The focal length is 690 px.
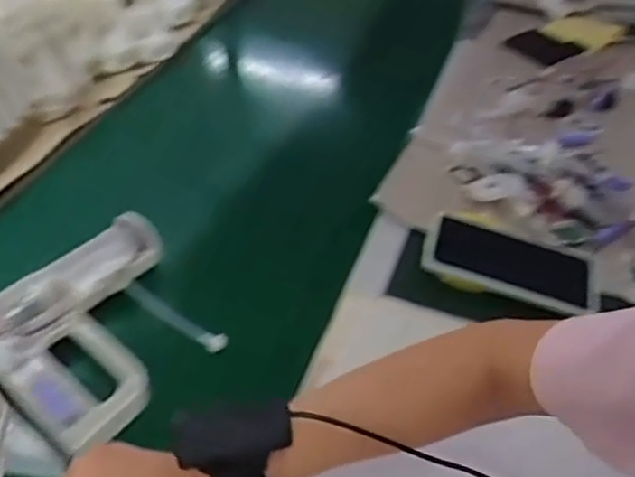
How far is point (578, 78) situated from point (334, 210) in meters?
1.023

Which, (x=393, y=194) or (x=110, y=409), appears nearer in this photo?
(x=110, y=409)

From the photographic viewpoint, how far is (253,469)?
417 mm

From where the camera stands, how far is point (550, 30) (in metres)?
1.058

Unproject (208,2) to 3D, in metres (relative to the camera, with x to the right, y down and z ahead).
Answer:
(-0.181, -0.391, 1.138)

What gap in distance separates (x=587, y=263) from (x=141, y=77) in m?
0.652

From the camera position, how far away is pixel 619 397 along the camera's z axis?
0.360m

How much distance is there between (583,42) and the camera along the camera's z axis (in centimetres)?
106.5

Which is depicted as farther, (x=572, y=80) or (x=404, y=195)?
(x=572, y=80)

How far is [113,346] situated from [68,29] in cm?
54.0

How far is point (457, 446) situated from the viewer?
0.466m

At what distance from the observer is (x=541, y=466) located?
18.40 inches

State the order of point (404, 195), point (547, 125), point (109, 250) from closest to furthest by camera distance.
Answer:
point (109, 250) < point (404, 195) < point (547, 125)

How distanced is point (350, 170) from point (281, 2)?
2.089ft

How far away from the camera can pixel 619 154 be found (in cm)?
85.8

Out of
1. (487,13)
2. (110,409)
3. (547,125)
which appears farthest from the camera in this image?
(487,13)

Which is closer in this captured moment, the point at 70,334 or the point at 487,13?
the point at 70,334

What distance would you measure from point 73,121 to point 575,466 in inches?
29.02

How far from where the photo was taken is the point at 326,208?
1933mm

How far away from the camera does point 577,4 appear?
1.063 m

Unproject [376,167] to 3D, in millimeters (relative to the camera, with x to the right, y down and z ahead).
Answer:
(155, -187, 1820)

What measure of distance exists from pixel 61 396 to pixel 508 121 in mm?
618

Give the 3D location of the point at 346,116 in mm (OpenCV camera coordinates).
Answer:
(69, -291, 1646)
